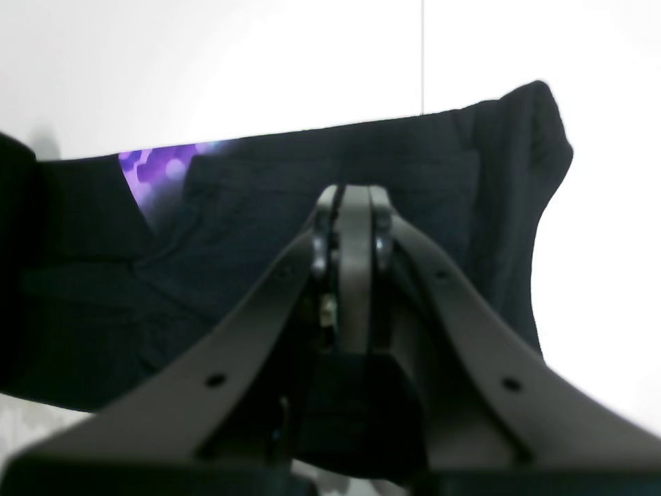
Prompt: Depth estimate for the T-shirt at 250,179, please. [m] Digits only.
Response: 0.234

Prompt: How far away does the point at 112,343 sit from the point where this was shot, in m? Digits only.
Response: 0.249

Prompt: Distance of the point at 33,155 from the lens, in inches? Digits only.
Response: 11.4

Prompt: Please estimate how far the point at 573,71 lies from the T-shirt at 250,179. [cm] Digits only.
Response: 18.2

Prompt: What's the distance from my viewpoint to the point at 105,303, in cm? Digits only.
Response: 25.0

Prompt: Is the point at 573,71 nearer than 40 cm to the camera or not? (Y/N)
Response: Y

